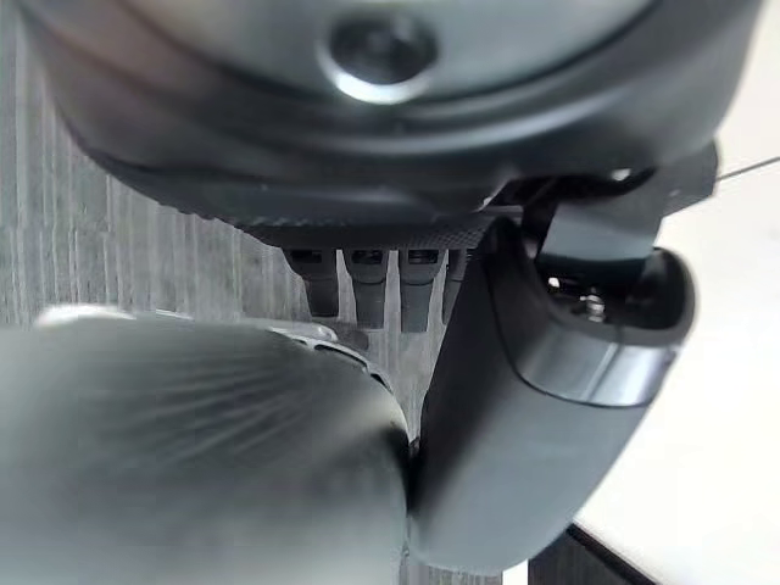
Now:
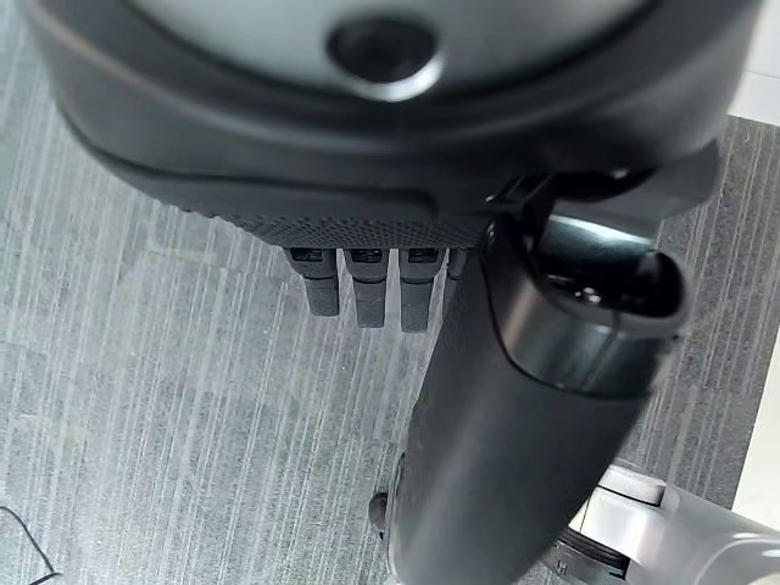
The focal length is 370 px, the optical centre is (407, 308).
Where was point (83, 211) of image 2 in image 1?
out of view
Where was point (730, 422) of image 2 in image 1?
hidden
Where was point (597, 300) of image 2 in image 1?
on the gripper
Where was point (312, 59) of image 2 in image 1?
moved
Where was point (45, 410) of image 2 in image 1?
out of view
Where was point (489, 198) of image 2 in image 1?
on the gripper
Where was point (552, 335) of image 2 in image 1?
on the gripper
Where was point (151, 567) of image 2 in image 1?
out of view
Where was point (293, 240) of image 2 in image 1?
on the gripper
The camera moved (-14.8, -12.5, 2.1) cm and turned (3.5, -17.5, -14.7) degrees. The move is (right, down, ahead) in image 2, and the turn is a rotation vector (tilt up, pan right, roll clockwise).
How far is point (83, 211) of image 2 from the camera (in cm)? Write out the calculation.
Match in image 1: out of view, so can't triangulate
Depth by eye ≈ 59.2 cm
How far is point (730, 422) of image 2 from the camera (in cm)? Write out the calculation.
Match in image 1: hidden, so can't triangulate
Depth by eye ≈ 56.7 cm
